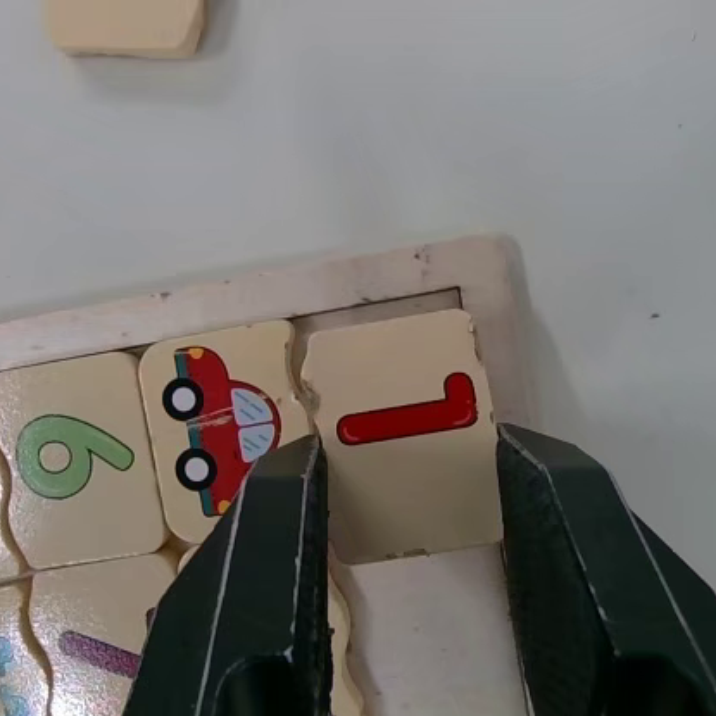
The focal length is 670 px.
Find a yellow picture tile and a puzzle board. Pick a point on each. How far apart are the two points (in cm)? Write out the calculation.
Yellow picture tile: pixel (68, 421), depth ≈ 11.5 cm
Puzzle board: pixel (477, 711), depth ≈ 11.6 cm
Difference across the image ≈ 8.7 cm
Depth difference = 11.6 - 11.5 = 0.1 cm
Straight-line distance = sqrt(difference across the image^2 + depth difference^2) = sqrt(8.7^2 + 0.1^2) = 8.7 cm
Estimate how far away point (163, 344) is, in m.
0.113
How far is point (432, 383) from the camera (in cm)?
9.7
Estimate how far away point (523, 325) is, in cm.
11.1
